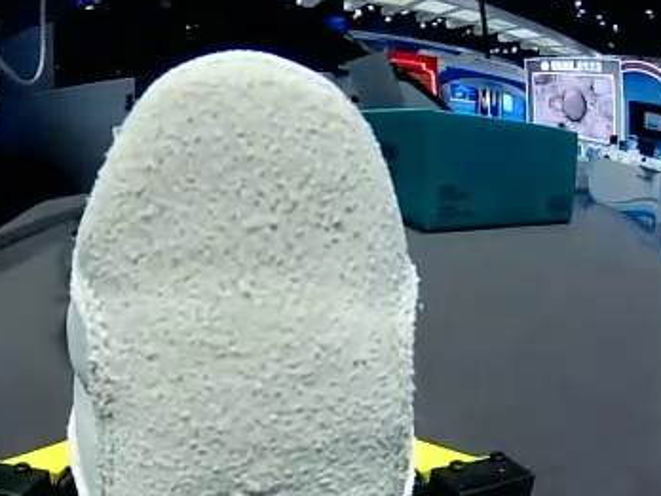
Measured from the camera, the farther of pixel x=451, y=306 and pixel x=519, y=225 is pixel x=519, y=225.
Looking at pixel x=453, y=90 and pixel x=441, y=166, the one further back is pixel x=453, y=90.
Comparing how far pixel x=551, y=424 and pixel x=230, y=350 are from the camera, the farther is pixel x=551, y=424.
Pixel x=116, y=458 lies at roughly 0.056 m from the camera.
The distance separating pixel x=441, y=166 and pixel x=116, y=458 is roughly 0.444 m.
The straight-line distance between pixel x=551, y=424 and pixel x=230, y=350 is 0.168 m.
